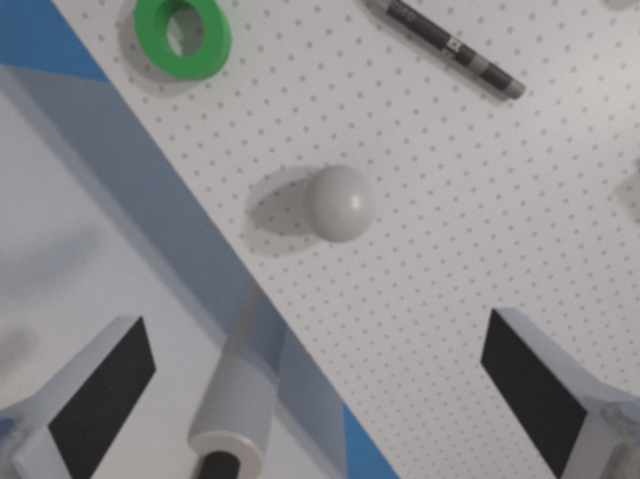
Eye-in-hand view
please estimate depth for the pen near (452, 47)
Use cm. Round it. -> 22
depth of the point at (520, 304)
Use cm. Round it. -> 30
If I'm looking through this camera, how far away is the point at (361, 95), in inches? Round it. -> 9
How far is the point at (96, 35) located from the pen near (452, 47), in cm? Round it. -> 24
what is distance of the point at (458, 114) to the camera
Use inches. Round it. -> 9
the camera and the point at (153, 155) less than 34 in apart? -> Yes.
